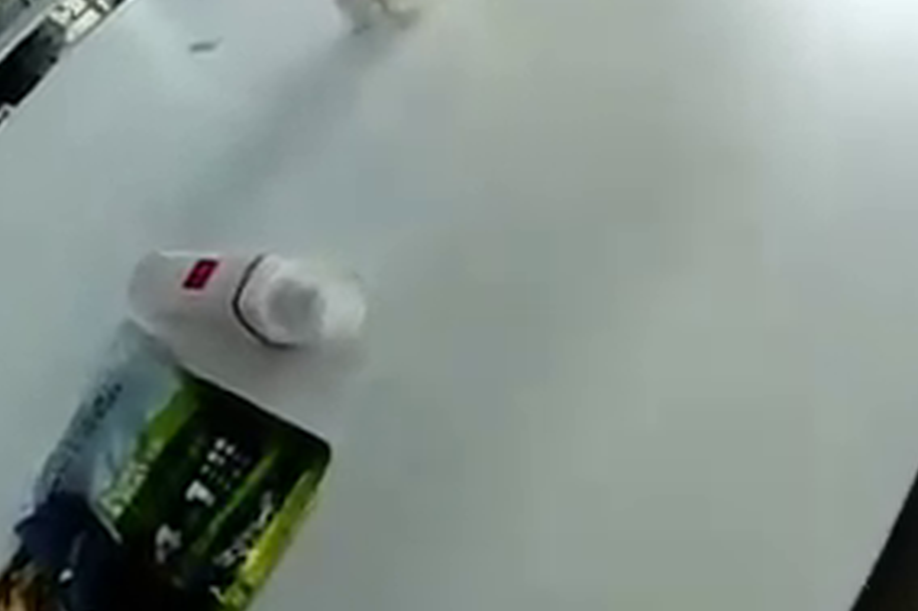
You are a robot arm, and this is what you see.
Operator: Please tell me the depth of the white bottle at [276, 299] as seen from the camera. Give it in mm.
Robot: Roughly 236 mm
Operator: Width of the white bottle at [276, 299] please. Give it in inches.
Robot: Roughly 1.2 in
